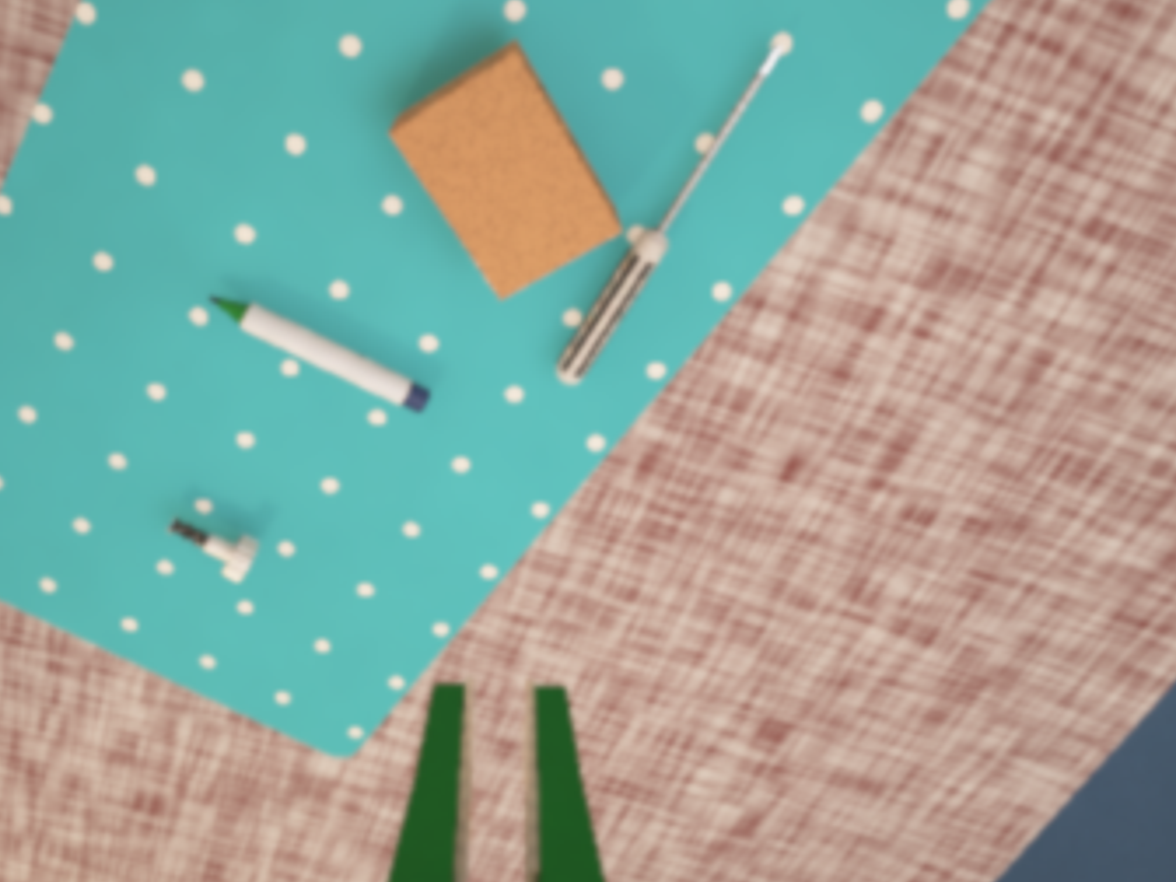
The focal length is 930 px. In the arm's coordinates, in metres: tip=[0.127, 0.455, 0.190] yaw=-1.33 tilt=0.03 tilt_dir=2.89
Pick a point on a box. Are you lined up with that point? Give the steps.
Box: pixel (505, 173)
Spot straight below the gripper: (516, 201)
Error right in the picture ≈ -0.004 m
Error up in the picture ≈ 0.009 m
Picture right, in the arm's axes = (cos(yaw), sin(yaw)) = (cos(-1.33), sin(-1.33)) = (0.238, -0.971)
Picture up, in the arm's axes = (-sin(yaw), cos(yaw)) = (0.971, 0.238)
Move = error right * picture right + error up * picture up = -0.004 * (0.238, -0.971) + 0.009 * (0.971, 0.238) = (0.008, 0.006) m
Goal = tip + move = (0.127, 0.455) + (0.008, 0.006) = (0.135, 0.461) m
Length of the move = sqrt(0.008^2 + 0.006^2) = 0.010 m
Lined up (within 0.02 m)? 0.010 < 0.02, so yes
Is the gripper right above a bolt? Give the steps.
Bolt: pixel (222, 547)
Spot straight below the gripper: (516, 201)
Error right in the picture ≈ -0.125 m
Error up in the picture ≈ -0.162 m
Picture right, in the arm's axes = (cos(yaw), sin(yaw)) = (cos(-1.33), sin(-1.33)) = (0.238, -0.971)
Picture up, in the arm's axes = (-sin(yaw), cos(yaw)) = (0.971, 0.238)
Move = error right * picture right + error up * picture up = -0.125 * (0.238, -0.971) + (-0.162) * (0.971, 0.238) = (-0.187, 0.083) m
Goal = tip + move = (0.127, 0.455) + (-0.187, 0.083) = (-0.060, 0.538) m
Length of the move = sqrt((-0.187)^2 + 0.083^2) = 0.205 m
Lined up (within 0.02 m)? 0.205 >= 0.02, so no
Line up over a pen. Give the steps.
Pen: pixel (327, 355)
Spot straight below the gripper: (516, 201)
Error right in the picture ≈ -0.072 m
Error up in the picture ≈ -0.069 m
Picture right, in the arm's axes = (cos(yaw), sin(yaw)) = (cos(-1.33), sin(-1.33)) = (0.238, -0.971)
Picture up, in the arm's axes = (-sin(yaw), cos(yaw)) = (0.971, 0.238)
Move = error right * picture right + error up * picture up = -0.072 * (0.238, -0.971) + (-0.069) * (0.971, 0.238) = (-0.084, 0.053) m
Goal = tip + move = (0.127, 0.455) + (-0.084, 0.053) = (0.043, 0.508) m
Length of the move = sqrt((-0.084)^2 + 0.053^2) = 0.099 m
Lined up before the move (within 0.02 m)? 0.099 >= 0.02, so no
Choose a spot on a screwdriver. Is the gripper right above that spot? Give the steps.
Screwdriver: pixel (638, 264)
Spot straight below the gripper: (516, 201)
Error right in the picture ≈ 0.045 m
Error up in the picture ≈ -0.029 m
Picture right, in the arm's axes = (cos(yaw), sin(yaw)) = (cos(-1.33), sin(-1.33)) = (0.238, -0.971)
Picture up, in the arm's axes = (-sin(yaw), cos(yaw)) = (0.971, 0.238)
Move = error right * picture right + error up * picture up = 0.045 * (0.238, -0.971) + (-0.029) * (0.971, 0.238) = (-0.017, -0.051) m
Goal = tip + move = (0.127, 0.455) + (-0.017, -0.051) = (0.110, 0.404) m
Length of the move = sqrt((-0.017)^2 + (-0.051)^2) = 0.054 m
Lined up (within 0.02 m)? 0.054 >= 0.02, so no
